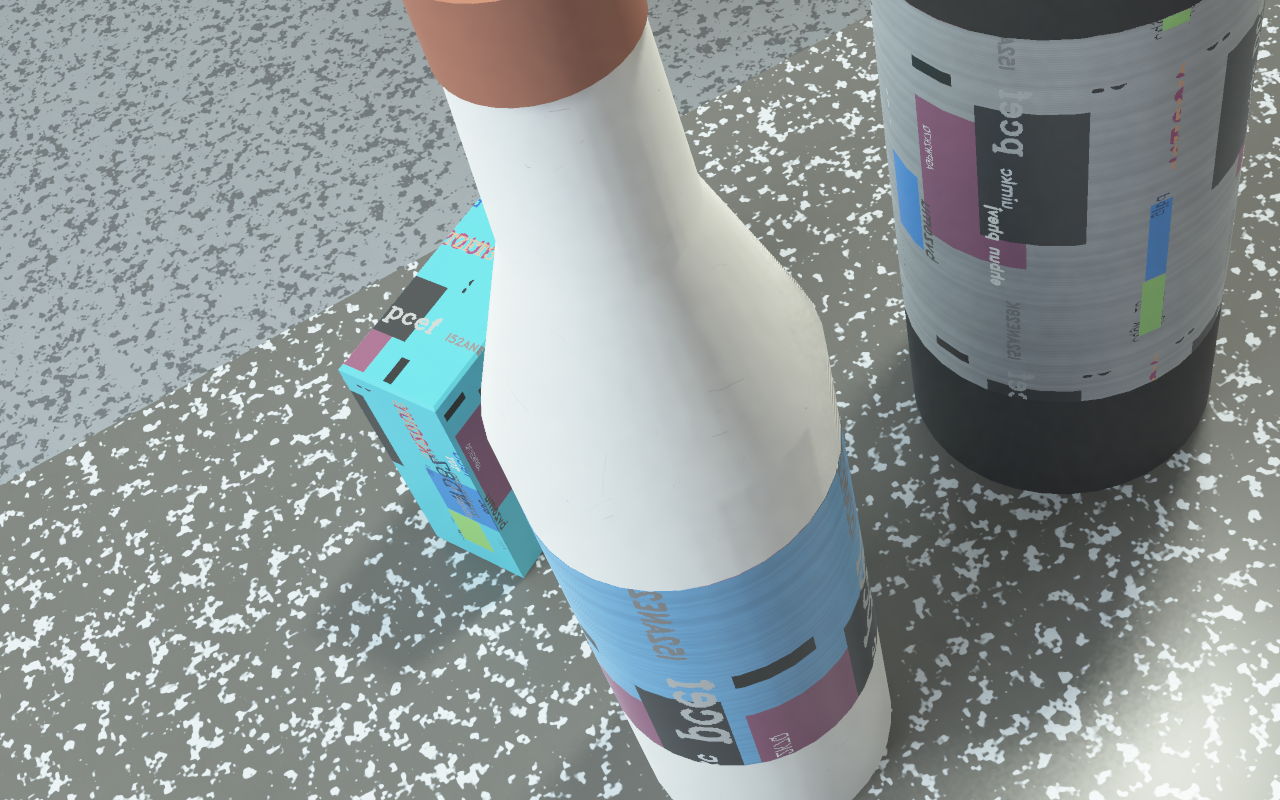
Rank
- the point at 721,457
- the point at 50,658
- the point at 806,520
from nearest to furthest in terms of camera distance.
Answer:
the point at 721,457 < the point at 806,520 < the point at 50,658

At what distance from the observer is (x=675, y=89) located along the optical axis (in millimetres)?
1849

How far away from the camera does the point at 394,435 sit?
14.93 inches

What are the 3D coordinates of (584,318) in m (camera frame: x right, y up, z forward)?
(-0.008, 0.012, 0.229)

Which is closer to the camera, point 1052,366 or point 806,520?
point 806,520

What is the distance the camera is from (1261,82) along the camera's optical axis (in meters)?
0.460

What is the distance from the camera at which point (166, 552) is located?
0.442 m

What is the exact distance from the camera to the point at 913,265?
1.177 feet

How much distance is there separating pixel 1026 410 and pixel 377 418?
15.4 cm

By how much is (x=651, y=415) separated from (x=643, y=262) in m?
0.026

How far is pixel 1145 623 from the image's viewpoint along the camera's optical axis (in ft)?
1.212

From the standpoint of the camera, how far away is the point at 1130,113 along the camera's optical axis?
29.0 centimetres

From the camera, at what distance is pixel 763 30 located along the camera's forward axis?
73.93 inches

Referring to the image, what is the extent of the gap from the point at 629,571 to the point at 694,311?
0.053 metres

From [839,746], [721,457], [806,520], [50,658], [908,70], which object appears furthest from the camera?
[50,658]

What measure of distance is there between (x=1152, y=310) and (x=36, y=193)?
1.871 metres

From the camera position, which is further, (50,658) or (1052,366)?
(50,658)

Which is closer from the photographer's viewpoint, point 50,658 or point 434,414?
point 434,414

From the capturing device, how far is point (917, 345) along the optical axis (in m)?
0.387

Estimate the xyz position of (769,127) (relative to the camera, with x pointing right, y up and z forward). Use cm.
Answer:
(4.0, 8.5, 49.1)

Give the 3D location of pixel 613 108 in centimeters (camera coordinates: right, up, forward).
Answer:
(-0.3, 3.8, 20.4)

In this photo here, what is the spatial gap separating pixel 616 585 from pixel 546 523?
1.7 cm

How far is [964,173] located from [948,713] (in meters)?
0.130
